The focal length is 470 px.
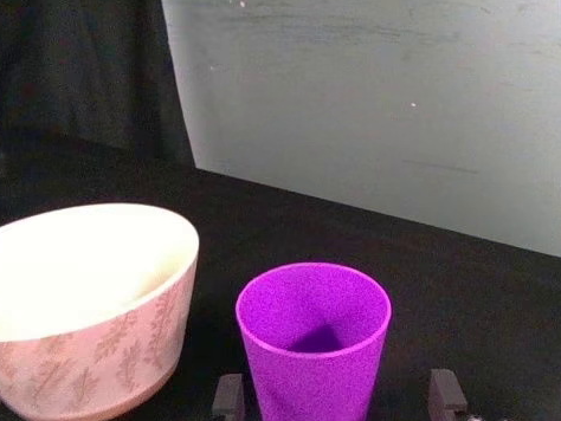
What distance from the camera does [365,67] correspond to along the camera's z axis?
72.3 cm

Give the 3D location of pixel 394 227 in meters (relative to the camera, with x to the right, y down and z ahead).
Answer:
(0.106, 0.016, 0.426)

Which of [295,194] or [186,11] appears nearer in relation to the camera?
[295,194]

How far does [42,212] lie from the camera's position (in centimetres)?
50.5

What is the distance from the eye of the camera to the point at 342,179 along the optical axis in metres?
0.825

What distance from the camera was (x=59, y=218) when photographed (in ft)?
0.975

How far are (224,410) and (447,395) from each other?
2.76 inches

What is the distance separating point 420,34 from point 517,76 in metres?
0.146

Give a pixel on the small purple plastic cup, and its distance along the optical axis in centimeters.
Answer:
(314, 363), 16.7 centimeters

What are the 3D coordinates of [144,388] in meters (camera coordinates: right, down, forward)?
(-0.070, 0.092, 0.243)

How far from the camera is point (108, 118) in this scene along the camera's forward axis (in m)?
0.910

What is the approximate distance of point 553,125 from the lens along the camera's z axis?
600 millimetres

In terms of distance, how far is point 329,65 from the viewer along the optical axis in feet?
2.487

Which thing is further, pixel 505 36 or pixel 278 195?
pixel 505 36

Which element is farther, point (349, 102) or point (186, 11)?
point (186, 11)

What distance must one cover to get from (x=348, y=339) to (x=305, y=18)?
2.118ft

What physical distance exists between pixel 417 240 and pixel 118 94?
693 mm

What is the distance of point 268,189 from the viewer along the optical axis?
51.8 centimetres
